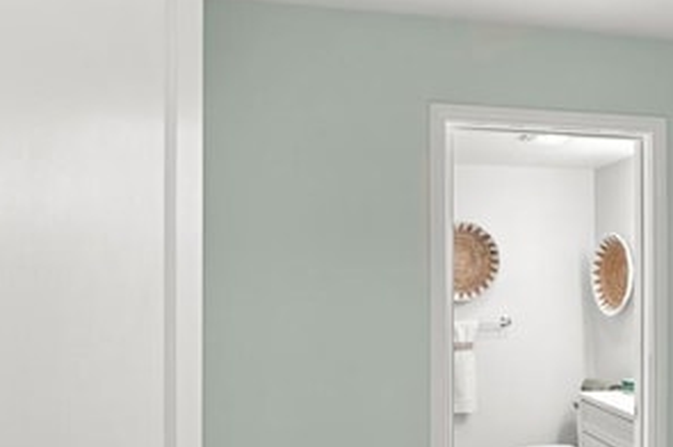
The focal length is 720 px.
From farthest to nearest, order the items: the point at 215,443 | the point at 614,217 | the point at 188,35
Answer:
the point at 614,217 → the point at 215,443 → the point at 188,35

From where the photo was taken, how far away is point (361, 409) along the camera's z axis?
2.68 metres

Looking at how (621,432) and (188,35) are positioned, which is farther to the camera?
(621,432)

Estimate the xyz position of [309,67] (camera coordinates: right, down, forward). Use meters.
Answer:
(-0.09, -0.57, 2.78)

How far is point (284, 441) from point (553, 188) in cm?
302

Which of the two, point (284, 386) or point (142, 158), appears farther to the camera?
point (284, 386)

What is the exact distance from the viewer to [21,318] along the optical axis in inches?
23.9

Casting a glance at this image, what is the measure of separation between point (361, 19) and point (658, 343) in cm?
173

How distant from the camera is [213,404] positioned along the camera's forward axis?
2.64 meters

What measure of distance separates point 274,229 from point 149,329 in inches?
71.7

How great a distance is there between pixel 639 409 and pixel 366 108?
164 cm

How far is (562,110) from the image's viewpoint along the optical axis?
2.82 metres

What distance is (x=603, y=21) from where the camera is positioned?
8.97 feet

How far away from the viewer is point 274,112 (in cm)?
275

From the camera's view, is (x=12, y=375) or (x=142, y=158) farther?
(x=142, y=158)

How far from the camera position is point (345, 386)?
268 cm

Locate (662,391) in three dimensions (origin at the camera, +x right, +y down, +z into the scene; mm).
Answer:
(1327, 681, 2720)

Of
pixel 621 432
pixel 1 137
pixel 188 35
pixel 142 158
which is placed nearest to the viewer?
pixel 1 137

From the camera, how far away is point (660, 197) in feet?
9.15

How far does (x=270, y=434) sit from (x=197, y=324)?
5.48 ft

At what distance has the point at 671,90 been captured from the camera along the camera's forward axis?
112 inches

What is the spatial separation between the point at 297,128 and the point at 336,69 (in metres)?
0.27

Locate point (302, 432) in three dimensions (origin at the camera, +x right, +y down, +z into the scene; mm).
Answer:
(-119, 776, 2665)
